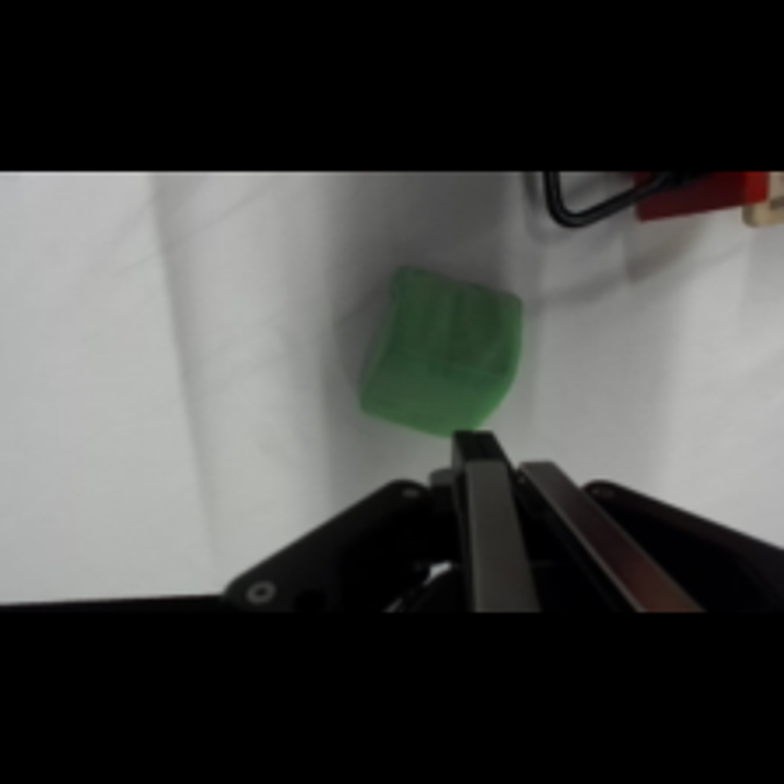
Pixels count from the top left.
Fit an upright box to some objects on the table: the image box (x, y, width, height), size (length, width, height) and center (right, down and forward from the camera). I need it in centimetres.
- green cube: [360, 270, 162, 168], [9.5, 8.4, 3.9], [3.0, -2.2, 26.3] cm

